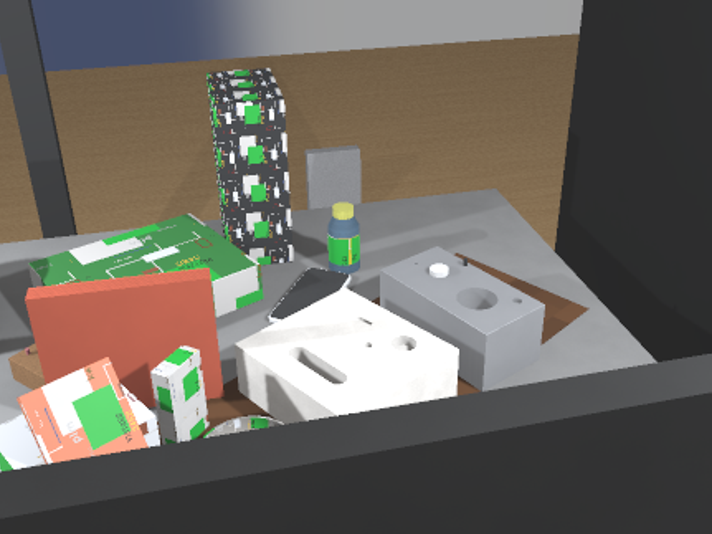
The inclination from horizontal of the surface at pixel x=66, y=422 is 55°.
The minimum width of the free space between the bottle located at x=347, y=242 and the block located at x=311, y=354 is 6 in.
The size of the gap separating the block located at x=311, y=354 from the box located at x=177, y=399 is 2 in.
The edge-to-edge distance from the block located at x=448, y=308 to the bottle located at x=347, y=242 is 5 in.
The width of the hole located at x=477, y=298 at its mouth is 2 in.
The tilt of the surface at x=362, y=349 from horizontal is 2°.
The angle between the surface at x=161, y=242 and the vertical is 90°.
